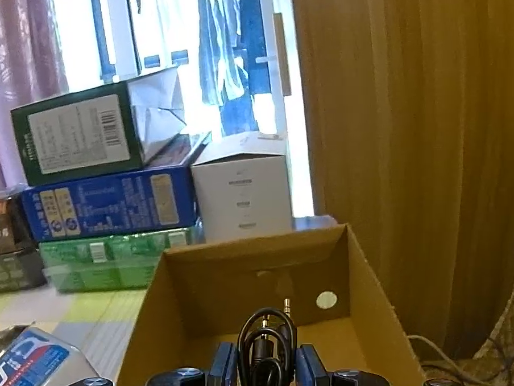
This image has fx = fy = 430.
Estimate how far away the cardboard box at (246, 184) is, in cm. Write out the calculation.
Actual span ≈ 12.9 cm
Edges: (195, 191), (288, 179)
Span in the image = sqrt((288 - 195)^2 + (191 - 179)^2) = 94 px
Depth = focal length * actual span / span in the image = 430 * 12.9 / 94 = 59.0 cm
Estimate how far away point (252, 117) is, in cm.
208.6
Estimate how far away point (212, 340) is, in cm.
51.2
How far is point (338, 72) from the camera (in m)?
0.670
